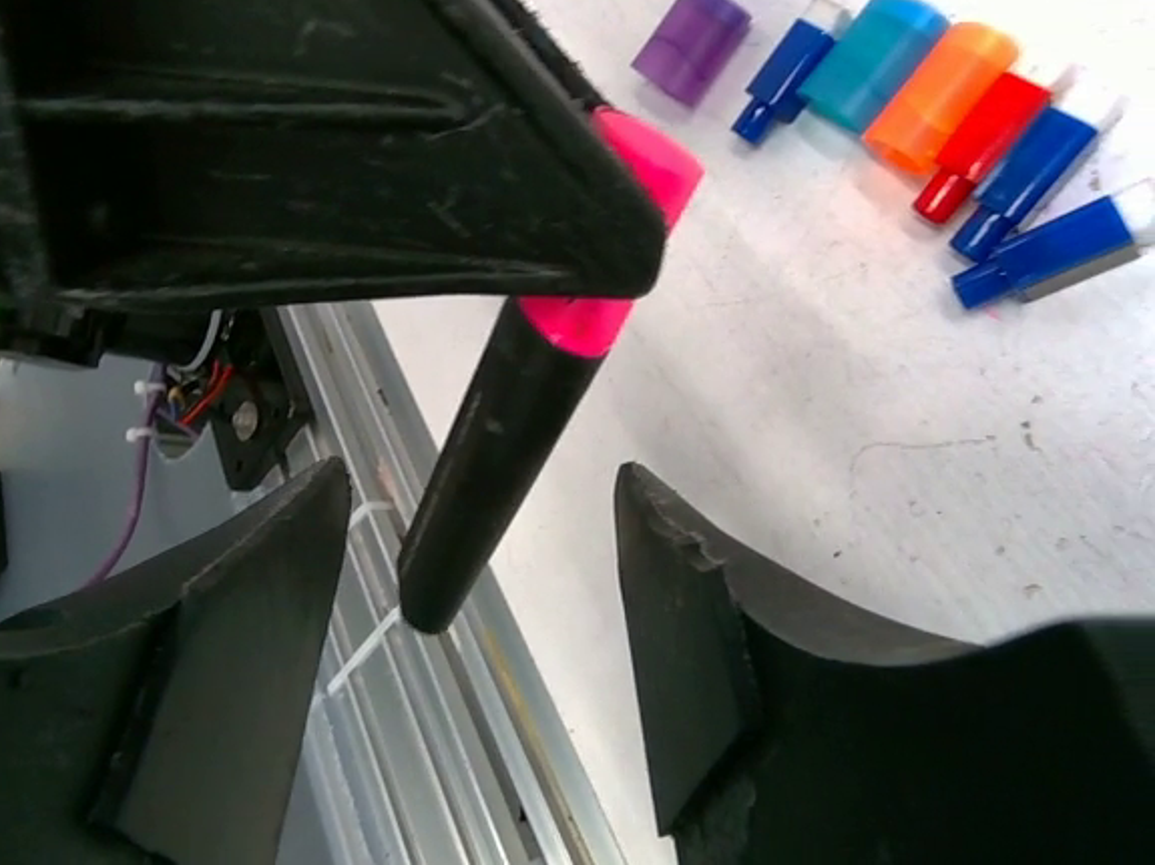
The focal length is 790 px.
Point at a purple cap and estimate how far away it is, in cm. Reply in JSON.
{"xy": [702, 31], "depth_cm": 23.2}
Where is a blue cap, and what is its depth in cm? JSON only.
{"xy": [894, 33], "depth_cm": 19.0}
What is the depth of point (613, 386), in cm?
25.1
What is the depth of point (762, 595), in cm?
8.6
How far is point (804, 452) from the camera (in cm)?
20.6
